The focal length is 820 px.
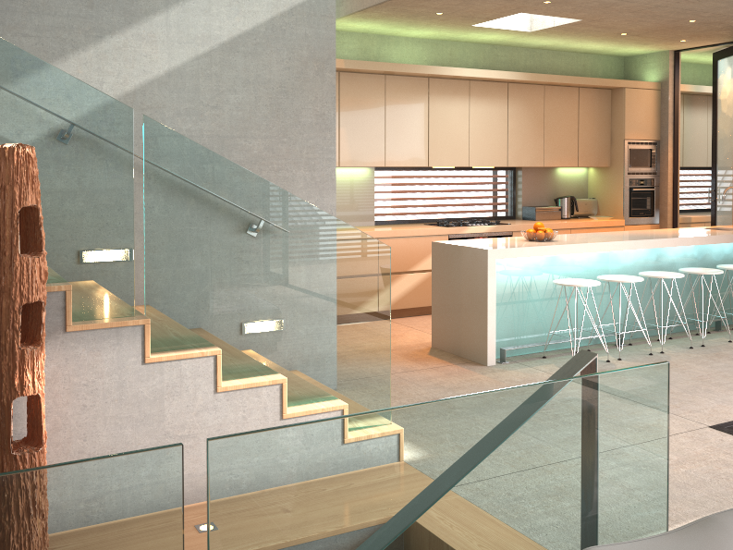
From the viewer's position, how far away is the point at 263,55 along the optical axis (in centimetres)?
522

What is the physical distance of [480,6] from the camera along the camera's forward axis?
7008 millimetres

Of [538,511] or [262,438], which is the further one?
[538,511]

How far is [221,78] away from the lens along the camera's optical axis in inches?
201

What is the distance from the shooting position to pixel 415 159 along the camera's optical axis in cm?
847

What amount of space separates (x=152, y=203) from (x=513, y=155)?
6055 mm

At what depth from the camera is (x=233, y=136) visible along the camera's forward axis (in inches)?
204

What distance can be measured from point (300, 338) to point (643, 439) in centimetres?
213

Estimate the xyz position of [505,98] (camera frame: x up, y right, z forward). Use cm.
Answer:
(196, 155, 891)

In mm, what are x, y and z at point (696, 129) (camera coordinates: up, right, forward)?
(1888, 4318, 10413)

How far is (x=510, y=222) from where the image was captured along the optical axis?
9.27 meters

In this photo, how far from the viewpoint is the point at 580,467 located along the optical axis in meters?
2.19

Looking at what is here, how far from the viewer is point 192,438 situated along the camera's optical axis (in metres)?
3.83

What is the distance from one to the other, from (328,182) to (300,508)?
3.89 m

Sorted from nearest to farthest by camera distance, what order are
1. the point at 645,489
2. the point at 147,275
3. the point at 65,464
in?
the point at 65,464 < the point at 645,489 < the point at 147,275

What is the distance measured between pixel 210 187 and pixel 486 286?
3.01m

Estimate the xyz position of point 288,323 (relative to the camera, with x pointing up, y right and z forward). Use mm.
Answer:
(-237, -380, 4077)

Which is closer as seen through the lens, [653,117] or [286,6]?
[286,6]

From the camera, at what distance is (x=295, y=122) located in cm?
538

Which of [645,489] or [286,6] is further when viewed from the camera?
[286,6]

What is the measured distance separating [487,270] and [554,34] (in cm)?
353

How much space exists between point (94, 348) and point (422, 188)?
6.03 m

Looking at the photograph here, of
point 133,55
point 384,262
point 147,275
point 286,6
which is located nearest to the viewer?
point 147,275
